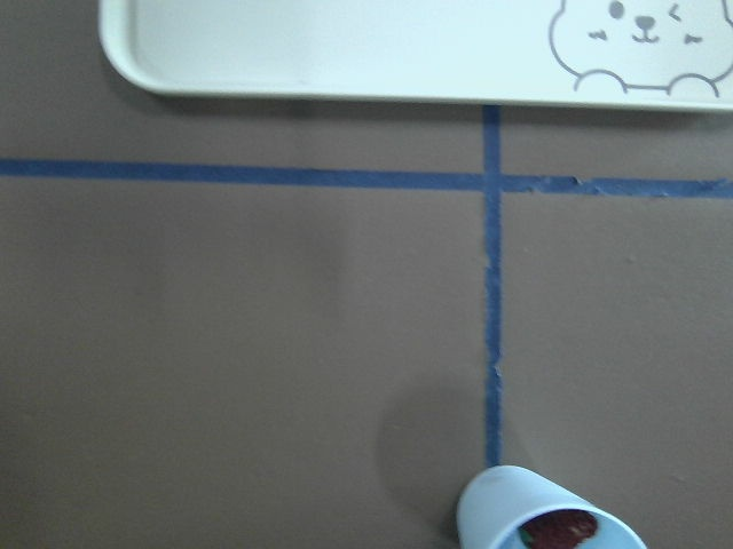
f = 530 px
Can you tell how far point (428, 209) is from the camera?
11.8 inches.
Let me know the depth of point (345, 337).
11.7 inches.
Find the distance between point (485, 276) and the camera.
11.8 inches.
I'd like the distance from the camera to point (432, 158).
11.9 inches.
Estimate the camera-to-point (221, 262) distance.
11.7 inches.
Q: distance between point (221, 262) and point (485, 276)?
5.8 inches.
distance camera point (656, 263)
12.0 inches.
